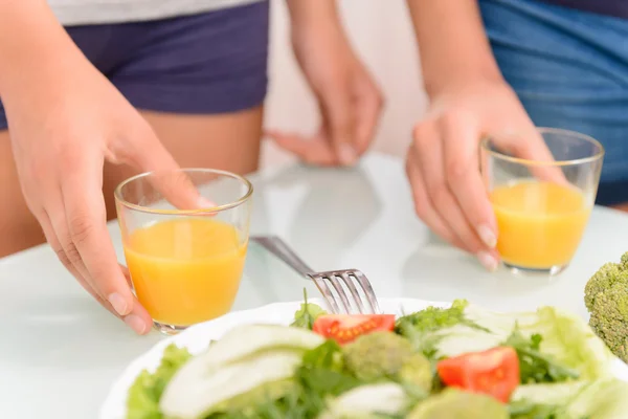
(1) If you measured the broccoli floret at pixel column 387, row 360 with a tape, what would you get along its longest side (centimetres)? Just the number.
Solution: 4.3
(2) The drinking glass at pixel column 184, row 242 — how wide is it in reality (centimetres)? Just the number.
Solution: 7.4
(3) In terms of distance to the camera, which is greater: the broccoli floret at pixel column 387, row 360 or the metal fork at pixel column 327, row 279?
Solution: metal fork
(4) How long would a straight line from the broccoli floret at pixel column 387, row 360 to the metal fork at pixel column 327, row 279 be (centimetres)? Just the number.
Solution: 15.9
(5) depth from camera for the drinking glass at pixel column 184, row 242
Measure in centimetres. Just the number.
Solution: 70.0
